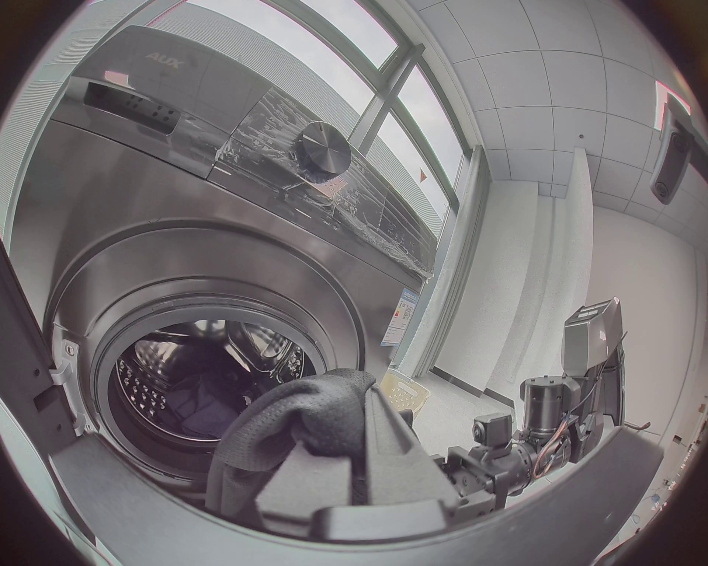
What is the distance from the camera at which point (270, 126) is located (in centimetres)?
13.1

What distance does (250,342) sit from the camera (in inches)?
18.33

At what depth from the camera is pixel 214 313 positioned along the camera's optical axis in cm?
15.1

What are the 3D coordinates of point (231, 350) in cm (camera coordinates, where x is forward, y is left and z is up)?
(43.0, 31.9, -17.9)

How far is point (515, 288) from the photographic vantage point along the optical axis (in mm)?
1823

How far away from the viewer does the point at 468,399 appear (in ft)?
5.35

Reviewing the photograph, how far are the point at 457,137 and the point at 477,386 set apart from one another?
292.3 centimetres

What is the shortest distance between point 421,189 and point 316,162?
66.09 inches

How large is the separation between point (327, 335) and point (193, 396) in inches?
12.96

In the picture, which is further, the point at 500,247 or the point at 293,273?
the point at 500,247

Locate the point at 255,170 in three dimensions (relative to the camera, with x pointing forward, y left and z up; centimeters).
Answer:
(13.7, 8.3, 9.4)

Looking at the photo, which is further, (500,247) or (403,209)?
(500,247)

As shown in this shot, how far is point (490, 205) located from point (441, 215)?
41.19 inches

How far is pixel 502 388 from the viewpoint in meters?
1.76

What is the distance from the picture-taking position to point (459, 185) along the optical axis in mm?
1970

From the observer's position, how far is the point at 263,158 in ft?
0.44

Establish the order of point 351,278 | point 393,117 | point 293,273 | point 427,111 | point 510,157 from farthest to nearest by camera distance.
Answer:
point 510,157, point 427,111, point 393,117, point 351,278, point 293,273

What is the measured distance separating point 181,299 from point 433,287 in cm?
194.5

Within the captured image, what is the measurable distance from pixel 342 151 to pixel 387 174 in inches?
48.29

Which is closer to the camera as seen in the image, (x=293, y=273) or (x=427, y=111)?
(x=293, y=273)

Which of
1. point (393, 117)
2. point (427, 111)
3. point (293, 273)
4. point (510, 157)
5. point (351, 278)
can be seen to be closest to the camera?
point (293, 273)

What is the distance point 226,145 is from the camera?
11.4 cm

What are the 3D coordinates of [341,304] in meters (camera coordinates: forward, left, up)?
(0.247, 0.016, -0.029)
